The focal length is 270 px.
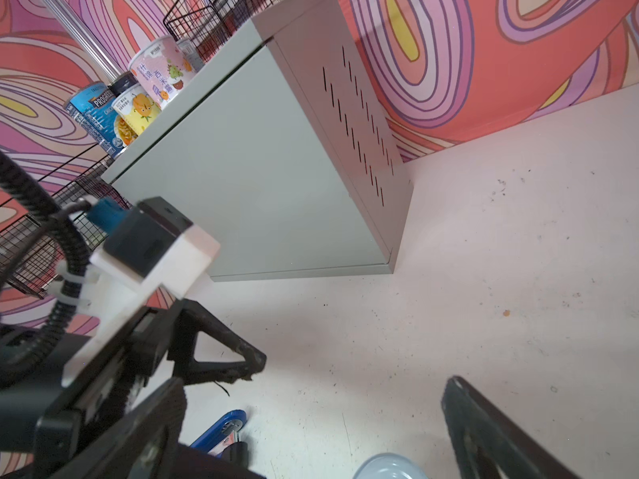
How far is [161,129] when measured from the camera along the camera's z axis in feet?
1.29

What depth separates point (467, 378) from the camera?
28.0cm

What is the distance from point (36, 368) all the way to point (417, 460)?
0.977ft

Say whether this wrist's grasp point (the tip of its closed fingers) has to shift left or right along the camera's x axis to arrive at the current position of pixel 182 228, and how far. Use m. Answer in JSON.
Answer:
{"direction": "left", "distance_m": 0.067}

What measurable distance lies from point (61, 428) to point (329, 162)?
0.961 feet

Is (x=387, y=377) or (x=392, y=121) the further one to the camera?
(x=392, y=121)

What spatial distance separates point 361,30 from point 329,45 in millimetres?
248

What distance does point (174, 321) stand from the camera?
19.5 cm

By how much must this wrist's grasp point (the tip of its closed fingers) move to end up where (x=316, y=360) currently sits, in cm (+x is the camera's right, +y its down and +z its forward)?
(-0.2, 11.6, 29.8)

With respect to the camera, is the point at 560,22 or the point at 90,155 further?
the point at 90,155

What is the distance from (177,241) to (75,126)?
2.810ft

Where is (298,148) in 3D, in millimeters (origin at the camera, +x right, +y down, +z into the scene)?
(-27, -103, 325)

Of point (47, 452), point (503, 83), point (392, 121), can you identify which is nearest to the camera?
point (47, 452)

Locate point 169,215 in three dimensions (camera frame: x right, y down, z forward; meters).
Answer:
(-0.078, -0.011, 0.137)

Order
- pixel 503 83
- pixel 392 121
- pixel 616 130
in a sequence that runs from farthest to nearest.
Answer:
pixel 392 121, pixel 503 83, pixel 616 130

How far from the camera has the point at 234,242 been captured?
551 millimetres

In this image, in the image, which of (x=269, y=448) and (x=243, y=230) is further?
(x=243, y=230)

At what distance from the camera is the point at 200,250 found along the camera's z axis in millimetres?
137

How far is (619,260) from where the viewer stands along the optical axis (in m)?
0.28

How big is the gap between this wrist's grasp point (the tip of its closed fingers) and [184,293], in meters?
0.08

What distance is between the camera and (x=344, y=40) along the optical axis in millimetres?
388

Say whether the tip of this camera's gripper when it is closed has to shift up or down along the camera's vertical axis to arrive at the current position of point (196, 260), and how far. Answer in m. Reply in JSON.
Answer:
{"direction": "up", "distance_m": 0.040}

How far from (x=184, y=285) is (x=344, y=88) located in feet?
1.10

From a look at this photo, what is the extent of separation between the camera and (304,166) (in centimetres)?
34.1

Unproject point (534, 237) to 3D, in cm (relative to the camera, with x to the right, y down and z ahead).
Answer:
(26.9, -0.2, 34.4)

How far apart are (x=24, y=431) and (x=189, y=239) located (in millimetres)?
116

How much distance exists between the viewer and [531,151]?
0.45 meters
